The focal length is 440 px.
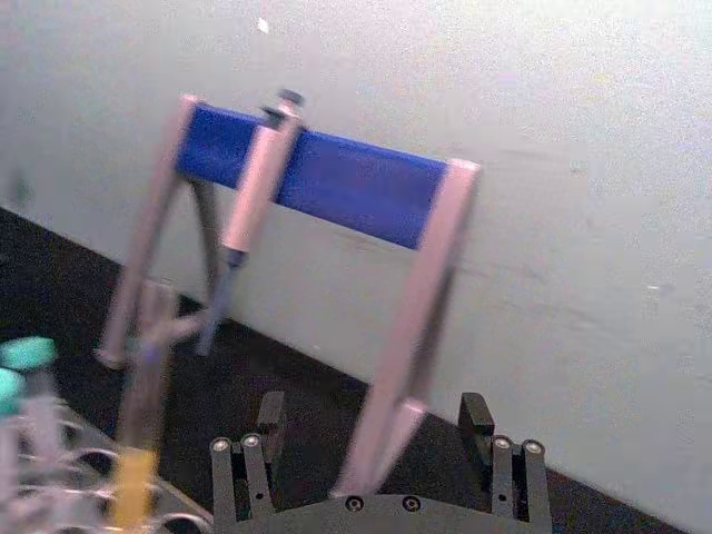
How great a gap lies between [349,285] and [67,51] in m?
0.55

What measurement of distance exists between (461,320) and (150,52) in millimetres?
514

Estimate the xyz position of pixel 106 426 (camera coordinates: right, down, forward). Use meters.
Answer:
(-0.212, 0.137, 0.372)

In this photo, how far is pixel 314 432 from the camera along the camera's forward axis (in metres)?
0.41

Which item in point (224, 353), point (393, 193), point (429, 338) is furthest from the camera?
point (224, 353)

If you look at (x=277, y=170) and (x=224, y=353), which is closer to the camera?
(x=277, y=170)

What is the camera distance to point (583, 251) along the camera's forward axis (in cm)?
39.1

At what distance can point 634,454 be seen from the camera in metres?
0.40

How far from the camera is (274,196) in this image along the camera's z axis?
37.2cm

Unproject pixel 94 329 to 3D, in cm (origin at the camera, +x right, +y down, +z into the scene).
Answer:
(-29.8, 7.2, 49.9)

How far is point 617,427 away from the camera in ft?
1.33

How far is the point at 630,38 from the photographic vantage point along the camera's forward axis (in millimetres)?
344

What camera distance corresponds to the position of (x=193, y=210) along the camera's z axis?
1.931ft

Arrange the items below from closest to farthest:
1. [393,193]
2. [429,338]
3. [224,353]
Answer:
1. [393,193]
2. [429,338]
3. [224,353]

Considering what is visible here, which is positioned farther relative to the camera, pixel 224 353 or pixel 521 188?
pixel 224 353

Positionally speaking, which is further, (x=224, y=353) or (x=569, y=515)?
(x=224, y=353)

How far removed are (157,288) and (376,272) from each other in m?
0.29

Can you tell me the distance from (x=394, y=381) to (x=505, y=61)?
29.3 cm

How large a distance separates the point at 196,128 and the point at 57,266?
1.204 feet

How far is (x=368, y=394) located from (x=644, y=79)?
390 mm

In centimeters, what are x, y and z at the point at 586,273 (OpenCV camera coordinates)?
(21.1, 0.5, 39.3)

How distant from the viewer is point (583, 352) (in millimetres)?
407

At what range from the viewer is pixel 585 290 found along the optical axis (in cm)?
39.6
